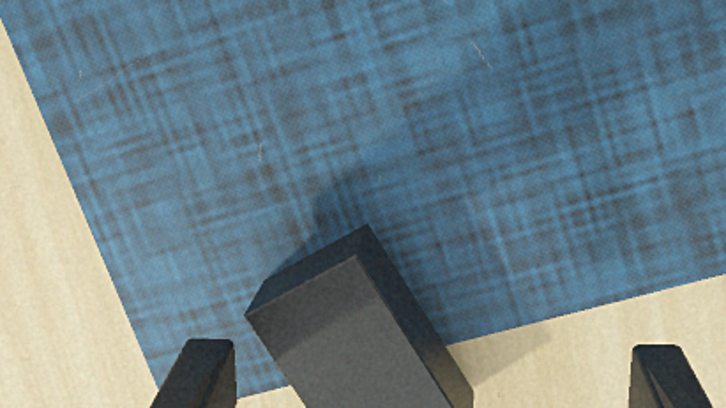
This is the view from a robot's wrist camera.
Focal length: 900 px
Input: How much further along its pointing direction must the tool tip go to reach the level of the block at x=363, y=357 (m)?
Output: 0.006 meters
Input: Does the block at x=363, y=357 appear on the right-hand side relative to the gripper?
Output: No
